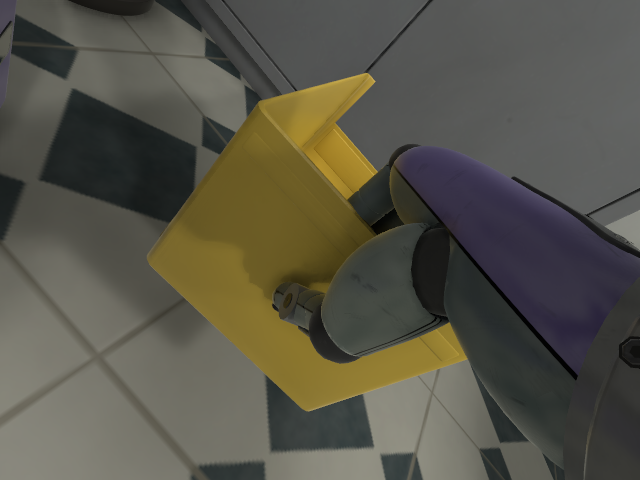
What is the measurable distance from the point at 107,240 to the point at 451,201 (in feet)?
1.04

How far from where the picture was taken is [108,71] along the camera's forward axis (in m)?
0.41

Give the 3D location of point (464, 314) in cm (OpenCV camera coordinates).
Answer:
(2.9, 1.5, 6.8)

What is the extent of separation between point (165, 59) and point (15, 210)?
32.4 cm

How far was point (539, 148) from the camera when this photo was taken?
451 millimetres

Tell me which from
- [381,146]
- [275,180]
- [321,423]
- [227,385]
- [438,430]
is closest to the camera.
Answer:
[275,180]

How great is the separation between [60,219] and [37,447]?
0.568 feet

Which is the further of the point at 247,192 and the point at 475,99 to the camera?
the point at 475,99

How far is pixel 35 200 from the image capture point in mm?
288

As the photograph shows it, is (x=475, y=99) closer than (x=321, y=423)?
No

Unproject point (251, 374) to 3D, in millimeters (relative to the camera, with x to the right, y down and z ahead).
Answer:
(-67, 132, 334)

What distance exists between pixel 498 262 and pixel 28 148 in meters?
0.39

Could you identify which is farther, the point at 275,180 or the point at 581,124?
the point at 581,124

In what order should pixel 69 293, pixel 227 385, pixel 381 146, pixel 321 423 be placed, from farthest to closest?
pixel 381 146
pixel 321 423
pixel 227 385
pixel 69 293

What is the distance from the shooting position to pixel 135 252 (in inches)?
12.63

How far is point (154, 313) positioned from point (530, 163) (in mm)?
490

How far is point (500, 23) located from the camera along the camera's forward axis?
1.369 feet

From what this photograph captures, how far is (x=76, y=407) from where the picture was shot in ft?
0.78

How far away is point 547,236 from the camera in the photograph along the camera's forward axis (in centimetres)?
6.4

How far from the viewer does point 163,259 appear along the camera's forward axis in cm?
19.5

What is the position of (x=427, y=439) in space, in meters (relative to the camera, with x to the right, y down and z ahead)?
(0.141, 0.261, 0.447)

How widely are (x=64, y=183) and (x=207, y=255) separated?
0.733 ft

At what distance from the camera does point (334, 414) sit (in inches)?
14.68
